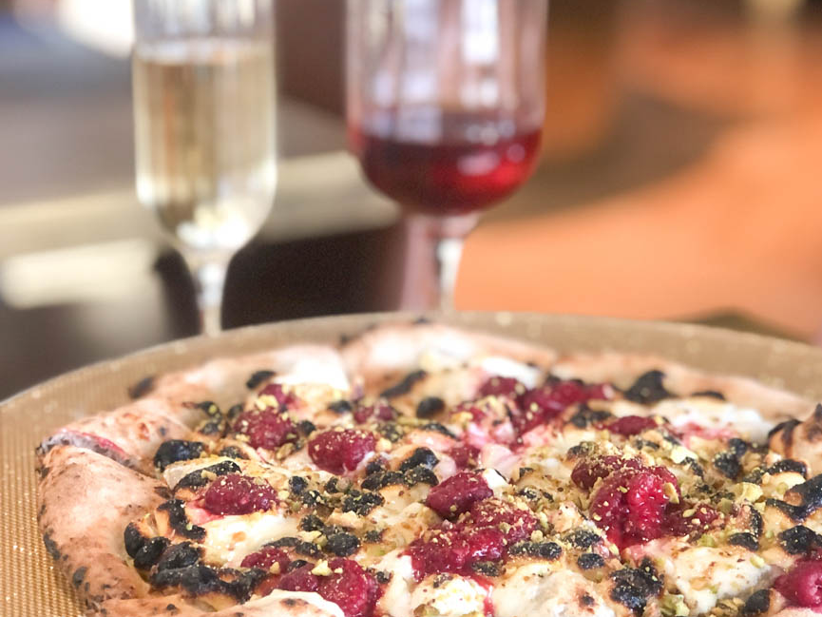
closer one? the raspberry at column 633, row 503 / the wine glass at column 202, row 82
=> the raspberry
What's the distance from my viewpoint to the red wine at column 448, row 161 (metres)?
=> 0.962 m
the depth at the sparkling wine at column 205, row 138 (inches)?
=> 38.2 in
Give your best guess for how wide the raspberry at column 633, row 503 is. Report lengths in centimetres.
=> 2.5 cm
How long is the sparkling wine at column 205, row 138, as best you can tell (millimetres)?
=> 87 mm
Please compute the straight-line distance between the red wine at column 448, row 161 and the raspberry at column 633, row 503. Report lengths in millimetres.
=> 250 mm
